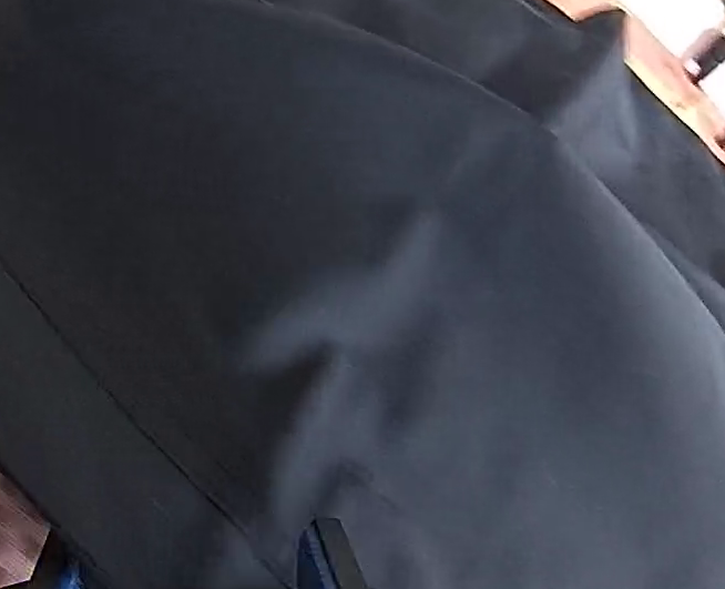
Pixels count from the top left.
which is nearer, the spot at (132,240) or the spot at (295,31)
=> The spot at (132,240)
which is nearer, the spot at (600,83) or the spot at (409,351)
=> The spot at (409,351)
which is nearer, the spot at (19,312) or the spot at (185,104)
=> The spot at (19,312)
distance camera the spot at (34,46)
=> 15.5 cm
how far is the spot at (19,312) from the spot at (600,83) in real life
=> 24.5 cm
